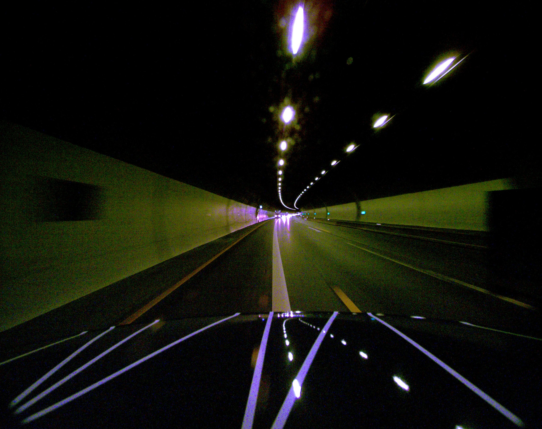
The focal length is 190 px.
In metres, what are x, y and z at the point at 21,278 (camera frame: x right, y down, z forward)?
(-3.96, 0.97, 3.01)

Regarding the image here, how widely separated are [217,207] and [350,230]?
1081 cm

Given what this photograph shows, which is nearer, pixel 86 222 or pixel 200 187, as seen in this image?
pixel 86 222

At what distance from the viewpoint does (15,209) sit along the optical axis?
118 inches

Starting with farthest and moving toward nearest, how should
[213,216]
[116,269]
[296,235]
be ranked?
1. [296,235]
2. [213,216]
3. [116,269]

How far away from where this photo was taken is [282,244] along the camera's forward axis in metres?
10.4

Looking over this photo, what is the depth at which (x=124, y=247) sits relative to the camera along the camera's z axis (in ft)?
16.8

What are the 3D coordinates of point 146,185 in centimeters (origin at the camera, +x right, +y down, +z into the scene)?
(-389, -96, 590)

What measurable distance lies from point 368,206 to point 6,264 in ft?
95.6

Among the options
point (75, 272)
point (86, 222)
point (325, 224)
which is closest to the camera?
point (75, 272)

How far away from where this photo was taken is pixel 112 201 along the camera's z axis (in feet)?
15.6

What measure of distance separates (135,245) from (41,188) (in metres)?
2.61

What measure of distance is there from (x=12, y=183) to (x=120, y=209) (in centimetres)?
216

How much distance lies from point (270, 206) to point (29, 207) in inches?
2515

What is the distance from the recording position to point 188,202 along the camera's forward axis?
889cm

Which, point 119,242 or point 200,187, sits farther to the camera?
point 200,187

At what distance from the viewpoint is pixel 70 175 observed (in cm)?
371

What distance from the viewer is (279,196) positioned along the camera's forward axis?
60241 millimetres

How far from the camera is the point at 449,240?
328 centimetres

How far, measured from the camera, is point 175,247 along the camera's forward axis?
7.57 metres

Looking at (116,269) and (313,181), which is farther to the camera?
(313,181)

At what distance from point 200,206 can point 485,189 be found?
16.8 metres

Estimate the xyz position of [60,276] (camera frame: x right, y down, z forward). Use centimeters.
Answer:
(-393, 112, 354)
